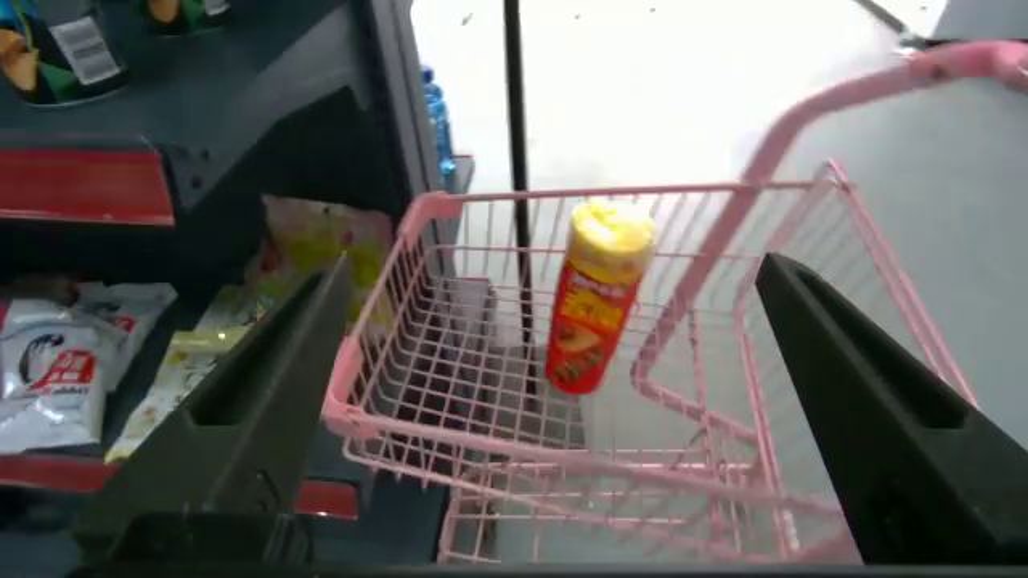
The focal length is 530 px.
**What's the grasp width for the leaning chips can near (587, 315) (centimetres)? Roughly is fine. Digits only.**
7

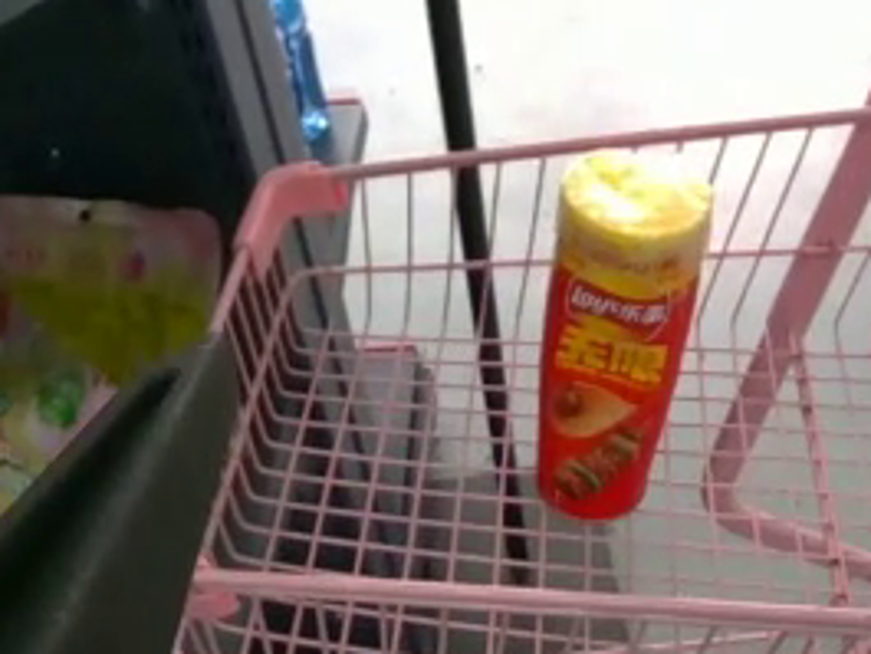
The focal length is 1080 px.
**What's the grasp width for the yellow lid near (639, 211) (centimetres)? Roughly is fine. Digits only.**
6

